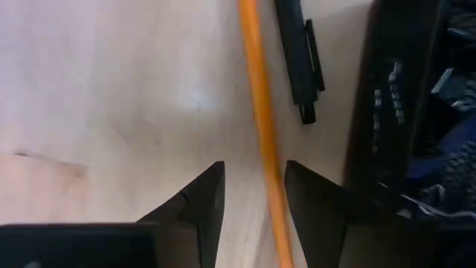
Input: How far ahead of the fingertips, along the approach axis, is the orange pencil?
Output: 1.1 cm.
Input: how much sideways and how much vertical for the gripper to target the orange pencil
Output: Needs 0.2 cm left and 3.0 cm up to point at the orange pencil.
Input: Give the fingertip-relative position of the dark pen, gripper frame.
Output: The move is 1.6 cm right, 4.9 cm up and 1.3 cm forward.
